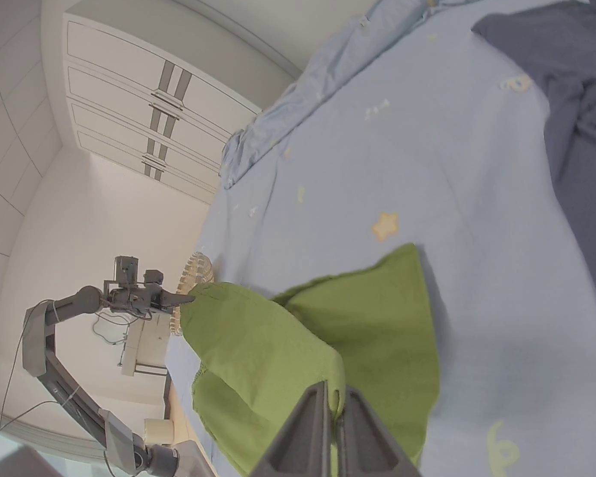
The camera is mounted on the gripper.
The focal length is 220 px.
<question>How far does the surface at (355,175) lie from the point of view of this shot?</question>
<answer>around 12.2 inches</answer>
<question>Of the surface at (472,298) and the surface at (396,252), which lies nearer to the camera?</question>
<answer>the surface at (472,298)</answer>
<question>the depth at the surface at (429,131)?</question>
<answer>around 9.1 inches</answer>
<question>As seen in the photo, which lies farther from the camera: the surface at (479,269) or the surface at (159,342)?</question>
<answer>the surface at (159,342)</answer>
